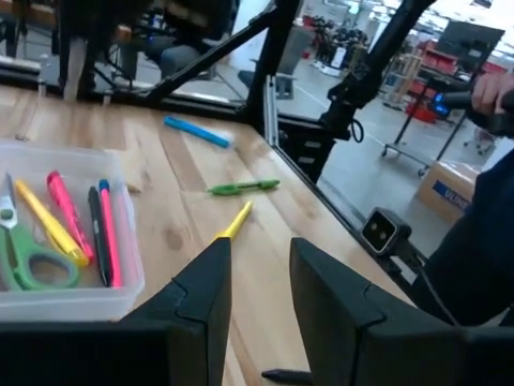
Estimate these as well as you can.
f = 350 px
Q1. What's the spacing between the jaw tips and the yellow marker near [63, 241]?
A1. About 9.6 inches.

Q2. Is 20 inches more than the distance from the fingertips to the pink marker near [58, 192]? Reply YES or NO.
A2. YES.

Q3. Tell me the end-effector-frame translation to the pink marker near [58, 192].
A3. Left 7.5 inches; down 2.4 inches; forward 9.3 inches.

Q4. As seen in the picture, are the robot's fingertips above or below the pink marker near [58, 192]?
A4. Below.

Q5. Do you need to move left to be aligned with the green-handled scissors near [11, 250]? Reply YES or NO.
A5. YES.

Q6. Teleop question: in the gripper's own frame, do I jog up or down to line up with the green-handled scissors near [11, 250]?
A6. Down.

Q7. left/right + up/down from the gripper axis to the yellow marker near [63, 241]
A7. Left 6.2 inches; down 3.2 inches.

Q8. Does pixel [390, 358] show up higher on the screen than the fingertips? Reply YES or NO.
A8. NO.

